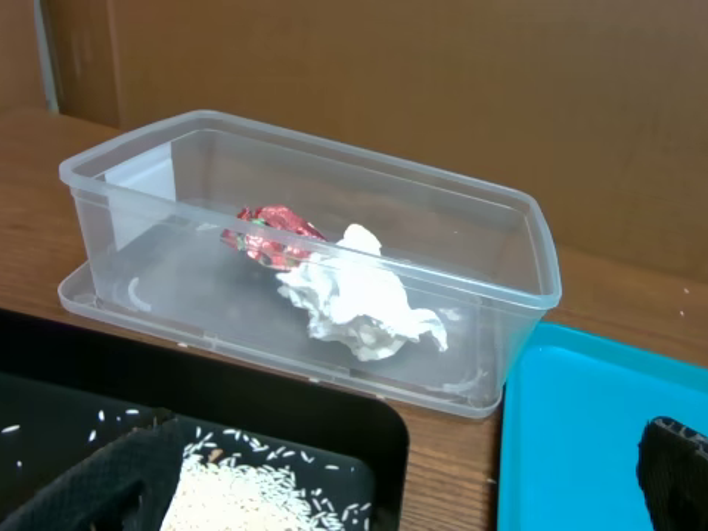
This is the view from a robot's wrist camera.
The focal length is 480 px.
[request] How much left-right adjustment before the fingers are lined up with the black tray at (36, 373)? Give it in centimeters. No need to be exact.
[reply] 21 cm left.
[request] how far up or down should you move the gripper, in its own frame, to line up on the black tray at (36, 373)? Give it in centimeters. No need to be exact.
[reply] 10 cm down.
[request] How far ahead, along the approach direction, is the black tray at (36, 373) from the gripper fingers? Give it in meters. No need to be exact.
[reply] 0.14 m.
